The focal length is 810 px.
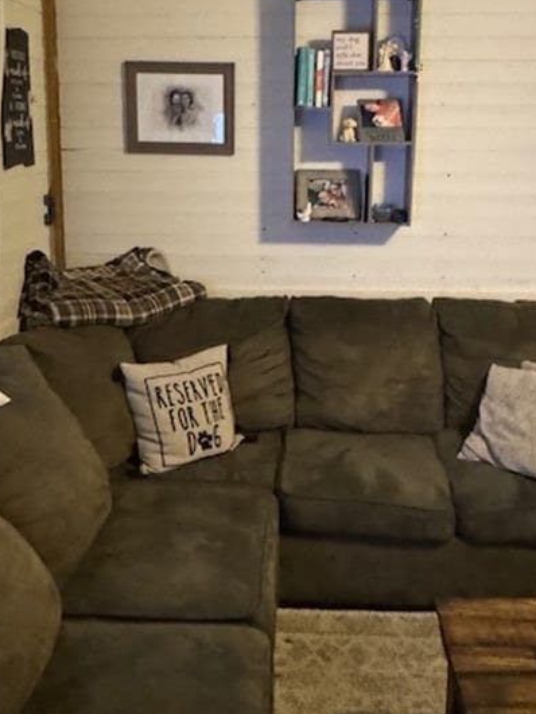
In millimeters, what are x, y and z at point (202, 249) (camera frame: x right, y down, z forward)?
(-283, -465, 3485)

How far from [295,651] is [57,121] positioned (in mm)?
2258

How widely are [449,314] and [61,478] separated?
1.67 m

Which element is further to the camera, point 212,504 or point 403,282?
point 403,282

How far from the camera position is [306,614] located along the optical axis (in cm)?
272

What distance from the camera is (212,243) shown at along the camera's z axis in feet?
11.4

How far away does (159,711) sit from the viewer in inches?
63.8

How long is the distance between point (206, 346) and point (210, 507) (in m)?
0.77

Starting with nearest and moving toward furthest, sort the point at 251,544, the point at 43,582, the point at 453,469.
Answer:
the point at 43,582 → the point at 251,544 → the point at 453,469

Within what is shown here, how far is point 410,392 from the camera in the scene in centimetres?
303

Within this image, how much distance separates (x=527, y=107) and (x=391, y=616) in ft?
6.75

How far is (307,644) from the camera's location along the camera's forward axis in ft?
8.39

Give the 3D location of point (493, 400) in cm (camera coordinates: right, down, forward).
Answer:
(78, 15, 283)

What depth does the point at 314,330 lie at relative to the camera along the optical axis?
10.2 feet

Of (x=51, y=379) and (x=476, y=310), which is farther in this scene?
(x=476, y=310)

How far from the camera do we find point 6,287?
296 centimetres

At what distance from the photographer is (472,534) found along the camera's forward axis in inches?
102

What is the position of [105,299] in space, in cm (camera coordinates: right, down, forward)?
(-60, -21, 301)

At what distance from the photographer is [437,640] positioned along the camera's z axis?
2.58 m

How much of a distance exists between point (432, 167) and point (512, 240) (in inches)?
18.3

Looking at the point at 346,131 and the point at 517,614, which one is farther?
the point at 346,131

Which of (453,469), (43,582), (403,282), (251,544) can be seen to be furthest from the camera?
(403,282)

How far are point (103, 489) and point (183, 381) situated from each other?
584mm
